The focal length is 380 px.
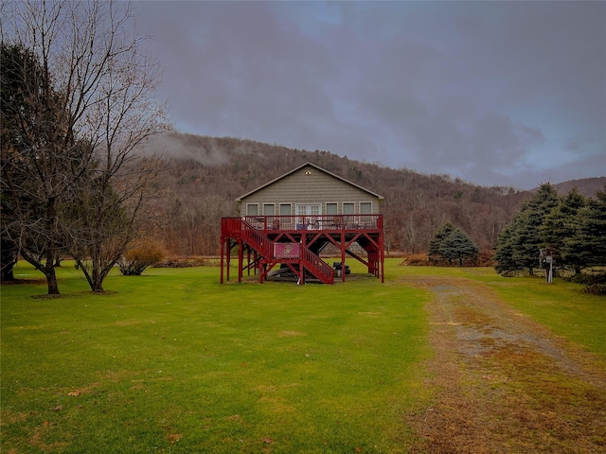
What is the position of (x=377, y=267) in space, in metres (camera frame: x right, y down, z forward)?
(5.51, 2.98, 28.23)

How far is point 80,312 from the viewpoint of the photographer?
12.9 metres

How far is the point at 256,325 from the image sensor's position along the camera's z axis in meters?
11.0

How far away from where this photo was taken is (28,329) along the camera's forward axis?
10156 mm

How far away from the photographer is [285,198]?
2831 cm

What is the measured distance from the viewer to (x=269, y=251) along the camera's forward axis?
76.6 ft

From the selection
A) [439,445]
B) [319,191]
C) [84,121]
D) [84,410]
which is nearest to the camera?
[439,445]

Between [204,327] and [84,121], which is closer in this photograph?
[204,327]

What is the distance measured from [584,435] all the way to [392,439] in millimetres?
2389

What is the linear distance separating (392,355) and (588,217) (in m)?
14.9

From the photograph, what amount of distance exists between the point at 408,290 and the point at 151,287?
47.2 ft

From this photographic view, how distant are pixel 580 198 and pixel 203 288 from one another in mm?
24428

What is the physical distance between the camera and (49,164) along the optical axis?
1773 cm

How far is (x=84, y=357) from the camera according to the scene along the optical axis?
7715mm

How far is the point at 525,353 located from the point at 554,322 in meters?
4.43

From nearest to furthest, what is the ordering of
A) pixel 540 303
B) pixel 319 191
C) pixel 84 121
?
pixel 540 303, pixel 84 121, pixel 319 191

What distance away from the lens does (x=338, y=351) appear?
831 cm

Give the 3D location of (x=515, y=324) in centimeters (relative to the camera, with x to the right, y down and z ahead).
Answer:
(631, 291, 1130)

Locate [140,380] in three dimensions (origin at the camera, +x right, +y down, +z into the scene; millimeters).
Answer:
(-2760, 2615, 6469)

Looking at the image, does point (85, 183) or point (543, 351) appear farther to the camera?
point (85, 183)

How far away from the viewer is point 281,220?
2725 cm

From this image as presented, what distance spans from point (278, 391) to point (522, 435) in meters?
3.36
